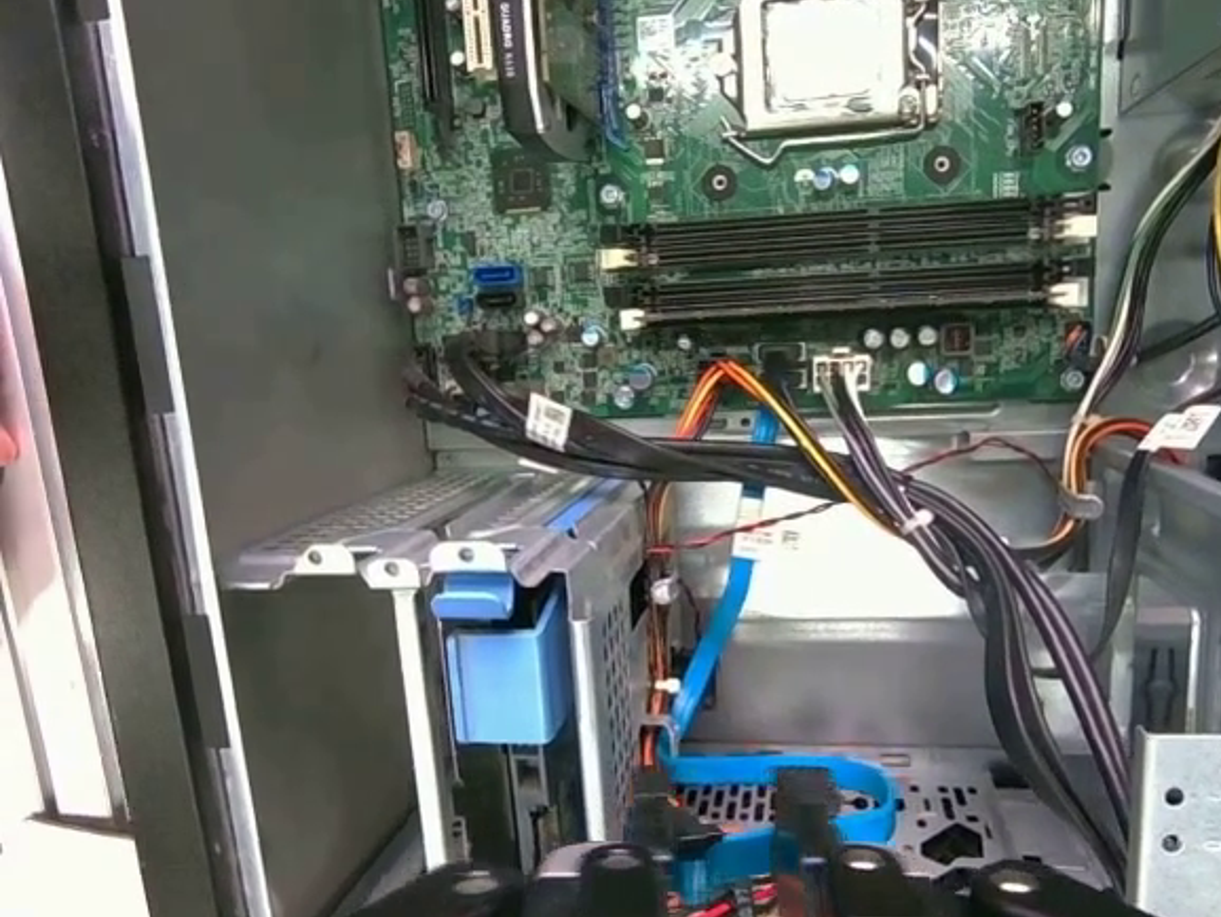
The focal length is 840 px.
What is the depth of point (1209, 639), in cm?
20.5
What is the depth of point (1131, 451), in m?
0.248
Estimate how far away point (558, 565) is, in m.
0.193
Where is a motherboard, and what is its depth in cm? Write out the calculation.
Location: (791, 167)
Opposite edges: (402, 189), (1097, 189)
Apparent size = 1097 - 402 = 695 px
Real size ≈ 24.3 cm
Distance = focal length * real size / apparent size = 840 * 24.3 / 695 = 29.4 cm
